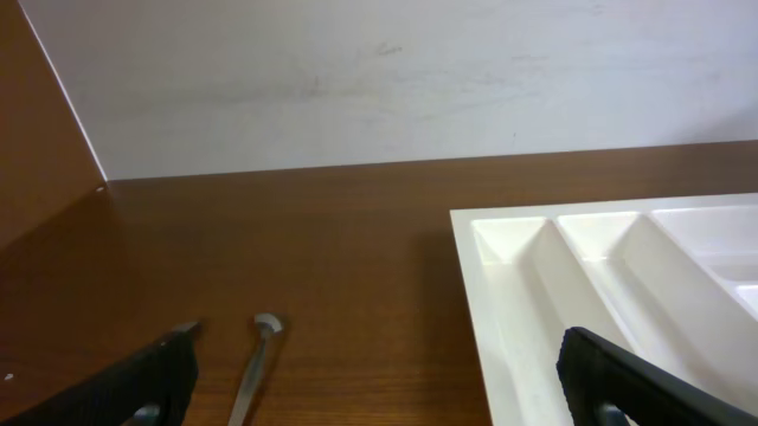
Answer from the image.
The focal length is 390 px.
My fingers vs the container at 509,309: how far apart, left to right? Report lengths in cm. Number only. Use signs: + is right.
11
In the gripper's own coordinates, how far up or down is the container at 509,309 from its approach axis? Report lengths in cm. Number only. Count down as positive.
15
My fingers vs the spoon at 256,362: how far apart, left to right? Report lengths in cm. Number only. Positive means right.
-10
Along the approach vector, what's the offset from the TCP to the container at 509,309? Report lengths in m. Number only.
0.19
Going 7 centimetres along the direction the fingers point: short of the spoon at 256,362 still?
Yes.
